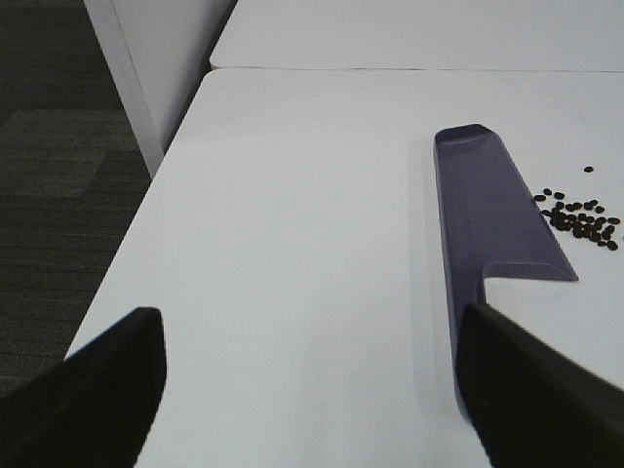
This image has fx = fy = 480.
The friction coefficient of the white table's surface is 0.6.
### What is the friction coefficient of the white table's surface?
The friction coefficient of the white table's surface is 0.6.

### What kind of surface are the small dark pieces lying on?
They are lying on a plain, smooth white tabletop.

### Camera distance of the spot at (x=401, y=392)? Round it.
38 cm

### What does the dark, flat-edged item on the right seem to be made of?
Smooth plastic

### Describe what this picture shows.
A dark purplish-grey dustpan-like item lies on a white table beside a scatter of small dark pieces, with dark grey flooring to the left and the blurry dark tips of a gripper at the bottom.

